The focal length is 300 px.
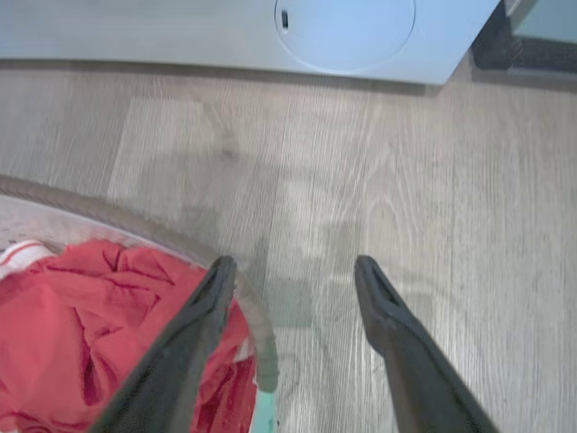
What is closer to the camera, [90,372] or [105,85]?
[90,372]

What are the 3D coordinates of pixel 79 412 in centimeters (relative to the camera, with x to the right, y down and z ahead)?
(-15.6, 14.5, 21.3)

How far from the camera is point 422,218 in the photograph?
0.299 m

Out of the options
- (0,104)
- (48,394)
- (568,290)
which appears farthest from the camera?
(0,104)

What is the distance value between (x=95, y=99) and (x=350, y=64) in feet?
0.967

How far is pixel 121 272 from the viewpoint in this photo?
21.7 cm

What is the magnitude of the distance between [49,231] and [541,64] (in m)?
0.467

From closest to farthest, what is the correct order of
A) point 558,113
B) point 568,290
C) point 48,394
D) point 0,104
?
point 48,394 < point 568,290 < point 558,113 < point 0,104

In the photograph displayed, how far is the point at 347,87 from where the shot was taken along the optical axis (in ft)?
1.081

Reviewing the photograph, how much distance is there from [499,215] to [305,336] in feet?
0.755

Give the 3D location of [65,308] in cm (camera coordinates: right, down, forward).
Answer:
(-17.3, 7.1, 22.5)

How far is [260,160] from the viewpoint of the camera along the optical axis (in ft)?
1.045

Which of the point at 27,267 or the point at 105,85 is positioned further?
the point at 105,85

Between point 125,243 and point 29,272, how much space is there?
0.331ft

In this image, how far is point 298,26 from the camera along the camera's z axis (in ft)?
0.783

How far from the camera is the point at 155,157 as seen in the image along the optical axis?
0.326 m

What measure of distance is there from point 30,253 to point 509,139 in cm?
47.9

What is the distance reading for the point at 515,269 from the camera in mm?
284

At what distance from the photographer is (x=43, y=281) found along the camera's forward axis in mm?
238

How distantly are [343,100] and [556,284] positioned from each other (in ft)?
0.932

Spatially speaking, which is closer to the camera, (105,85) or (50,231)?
(50,231)

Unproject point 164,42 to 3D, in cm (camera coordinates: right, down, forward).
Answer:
(-11.9, -16.6, 27.8)

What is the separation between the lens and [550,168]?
0.303 meters
